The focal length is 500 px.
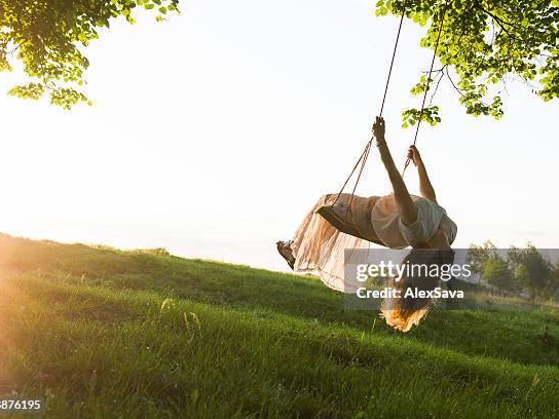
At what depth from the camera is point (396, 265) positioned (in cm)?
643

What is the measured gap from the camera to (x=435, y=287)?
6.16 meters

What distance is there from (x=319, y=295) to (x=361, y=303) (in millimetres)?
1430

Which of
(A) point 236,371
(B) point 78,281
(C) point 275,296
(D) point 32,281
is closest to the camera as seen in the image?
(A) point 236,371

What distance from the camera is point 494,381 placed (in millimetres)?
7191

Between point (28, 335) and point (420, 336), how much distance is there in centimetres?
1110

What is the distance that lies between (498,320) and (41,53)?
15700 millimetres

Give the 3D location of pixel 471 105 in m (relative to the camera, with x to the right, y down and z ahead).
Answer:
(4.99, -2.71, 12.91)

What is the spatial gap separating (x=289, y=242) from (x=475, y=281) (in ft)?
72.5

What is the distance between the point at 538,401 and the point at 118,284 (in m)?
10.8

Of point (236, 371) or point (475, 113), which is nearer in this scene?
point (236, 371)

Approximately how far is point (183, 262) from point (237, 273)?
96.9 inches

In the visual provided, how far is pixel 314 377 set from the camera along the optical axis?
5.26 meters

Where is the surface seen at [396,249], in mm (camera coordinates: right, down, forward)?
(1501, 509, 6402)

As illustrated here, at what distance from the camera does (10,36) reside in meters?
11.1

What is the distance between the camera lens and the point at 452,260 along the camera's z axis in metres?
6.00

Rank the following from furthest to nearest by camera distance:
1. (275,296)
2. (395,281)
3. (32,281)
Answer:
1. (275,296)
2. (32,281)
3. (395,281)

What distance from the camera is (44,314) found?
609cm

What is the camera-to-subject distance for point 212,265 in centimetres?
2050

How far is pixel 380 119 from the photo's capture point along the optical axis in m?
5.61

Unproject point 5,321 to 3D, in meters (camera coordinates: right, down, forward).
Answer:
(-3.06, 1.26, 5.65)

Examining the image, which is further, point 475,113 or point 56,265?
point 56,265
